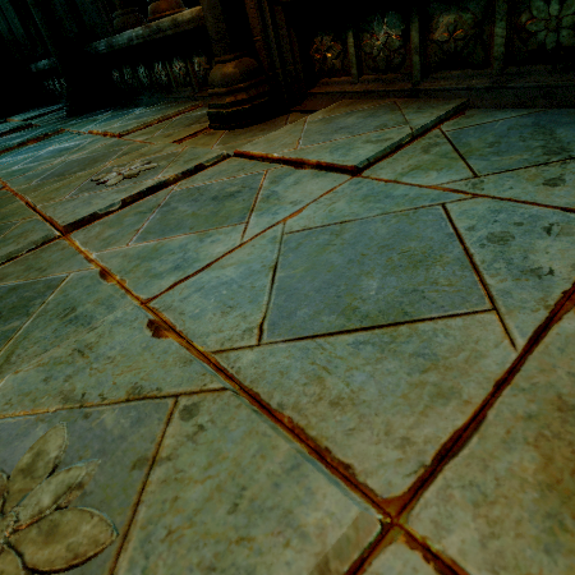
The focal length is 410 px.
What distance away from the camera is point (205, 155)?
232cm

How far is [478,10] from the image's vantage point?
75.3 inches

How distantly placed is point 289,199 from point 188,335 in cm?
79

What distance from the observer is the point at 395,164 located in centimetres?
170

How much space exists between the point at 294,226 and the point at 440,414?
2.82 feet

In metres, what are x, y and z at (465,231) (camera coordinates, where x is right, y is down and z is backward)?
(0.51, -0.16, -1.18)

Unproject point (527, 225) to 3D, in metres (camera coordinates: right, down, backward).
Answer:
(0.66, -0.17, -1.14)

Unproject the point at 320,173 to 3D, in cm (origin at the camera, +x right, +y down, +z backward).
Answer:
(14, -51, -180)

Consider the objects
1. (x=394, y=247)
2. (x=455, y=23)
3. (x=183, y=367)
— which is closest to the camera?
(x=183, y=367)

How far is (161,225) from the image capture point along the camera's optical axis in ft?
5.61

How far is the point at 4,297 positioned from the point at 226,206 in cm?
91

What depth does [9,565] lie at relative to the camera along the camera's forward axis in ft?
2.06

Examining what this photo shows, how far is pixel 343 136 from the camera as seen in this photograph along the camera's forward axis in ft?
6.72

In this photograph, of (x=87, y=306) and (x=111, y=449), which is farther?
(x=87, y=306)

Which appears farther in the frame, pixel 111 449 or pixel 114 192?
pixel 114 192

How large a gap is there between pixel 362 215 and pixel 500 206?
419mm

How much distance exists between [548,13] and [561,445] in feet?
6.26

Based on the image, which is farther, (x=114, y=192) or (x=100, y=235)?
(x=114, y=192)

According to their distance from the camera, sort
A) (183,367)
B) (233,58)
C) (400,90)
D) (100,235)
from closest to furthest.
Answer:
(183,367) → (100,235) → (400,90) → (233,58)

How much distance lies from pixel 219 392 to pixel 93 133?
4.10 m

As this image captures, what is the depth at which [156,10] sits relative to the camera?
12.5 feet

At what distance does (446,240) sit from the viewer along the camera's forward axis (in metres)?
1.17

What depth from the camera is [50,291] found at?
1.44 meters
